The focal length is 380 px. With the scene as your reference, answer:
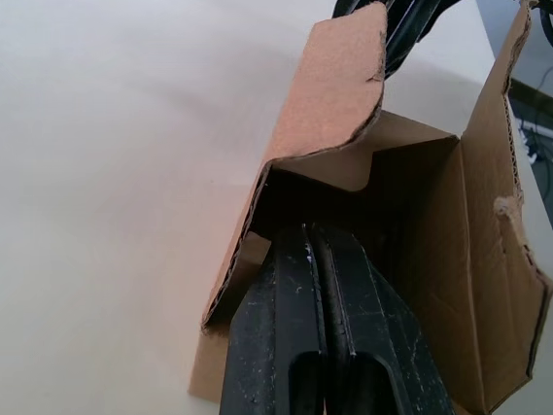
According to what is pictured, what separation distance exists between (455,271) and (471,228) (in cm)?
1.3

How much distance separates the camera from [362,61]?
0.079m

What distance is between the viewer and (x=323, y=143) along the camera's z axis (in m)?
0.065

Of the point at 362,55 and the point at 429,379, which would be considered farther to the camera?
the point at 362,55

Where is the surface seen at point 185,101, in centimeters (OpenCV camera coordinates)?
(-5.3, -6.2, 22.1)

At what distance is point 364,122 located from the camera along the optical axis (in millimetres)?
63

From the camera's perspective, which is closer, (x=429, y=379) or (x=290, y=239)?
(x=429, y=379)

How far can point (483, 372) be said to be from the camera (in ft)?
0.270

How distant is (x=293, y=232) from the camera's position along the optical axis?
0.080 meters

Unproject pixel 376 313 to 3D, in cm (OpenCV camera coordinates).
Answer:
(1.6, 1.7, 6.2)

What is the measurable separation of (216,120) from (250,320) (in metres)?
0.171

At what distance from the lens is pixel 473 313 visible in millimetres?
89

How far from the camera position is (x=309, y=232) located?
0.274 ft

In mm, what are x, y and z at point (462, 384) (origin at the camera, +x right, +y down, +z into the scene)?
(43, 41, 88)

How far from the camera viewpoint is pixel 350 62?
0.081 metres

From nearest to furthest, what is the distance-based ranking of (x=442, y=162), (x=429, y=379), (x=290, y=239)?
(x=429, y=379), (x=290, y=239), (x=442, y=162)

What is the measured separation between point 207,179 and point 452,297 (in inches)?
4.91

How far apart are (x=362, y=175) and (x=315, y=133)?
67 mm

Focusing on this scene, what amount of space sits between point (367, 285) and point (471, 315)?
0.132ft

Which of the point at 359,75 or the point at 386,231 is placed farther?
the point at 386,231

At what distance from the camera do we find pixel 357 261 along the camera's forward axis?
71 mm

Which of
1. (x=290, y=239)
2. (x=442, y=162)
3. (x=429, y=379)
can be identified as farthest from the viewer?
(x=442, y=162)
